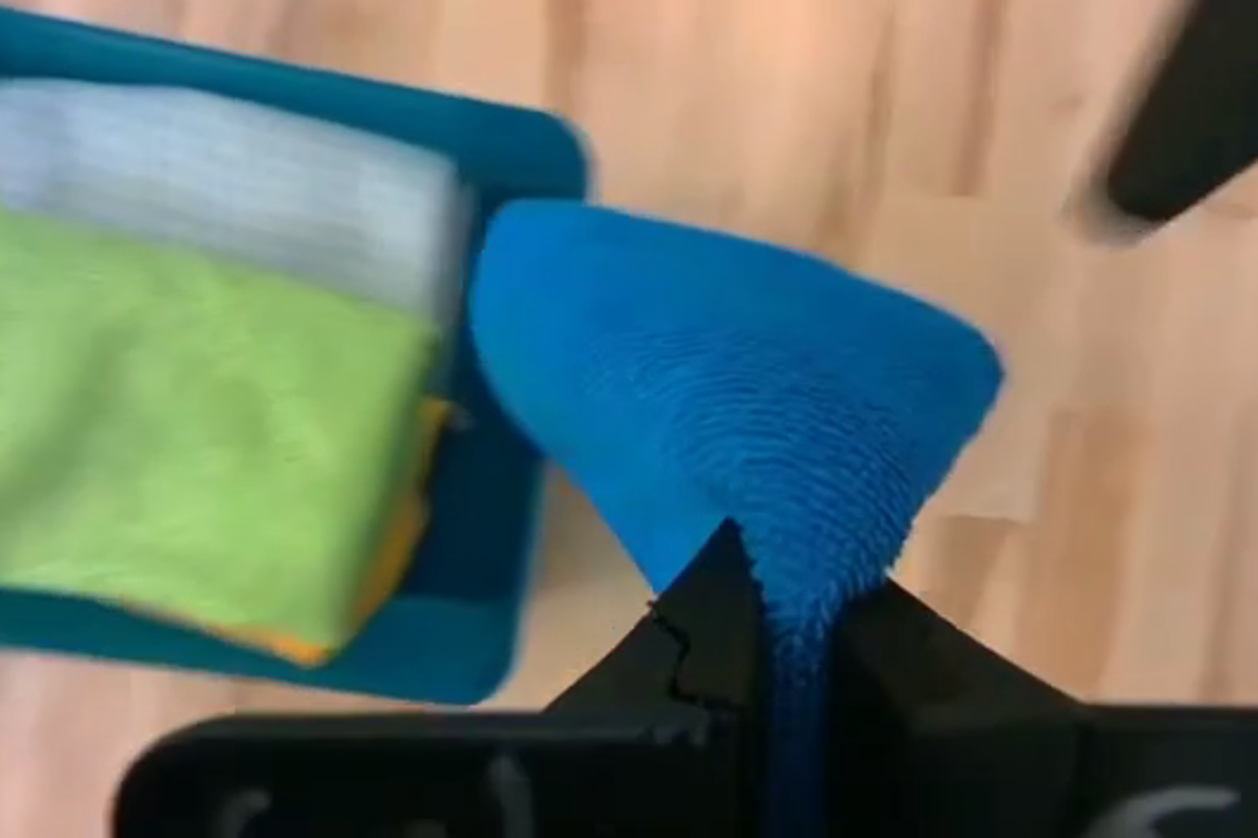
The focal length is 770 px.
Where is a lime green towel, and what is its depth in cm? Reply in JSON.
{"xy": [176, 395], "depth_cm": 22.9}
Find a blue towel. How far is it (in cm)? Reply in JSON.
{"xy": [668, 359], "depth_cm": 11.5}
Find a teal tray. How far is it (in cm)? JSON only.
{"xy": [435, 649], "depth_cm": 27.2}
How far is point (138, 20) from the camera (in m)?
0.28
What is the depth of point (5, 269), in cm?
21.8
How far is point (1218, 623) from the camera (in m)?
0.34
